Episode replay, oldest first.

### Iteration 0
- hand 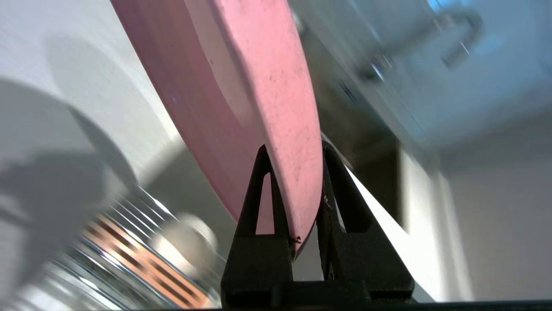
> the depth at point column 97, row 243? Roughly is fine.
0.24 m.

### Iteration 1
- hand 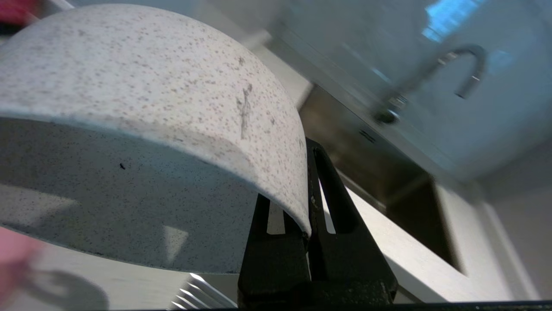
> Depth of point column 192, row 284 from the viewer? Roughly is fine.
0.28 m.
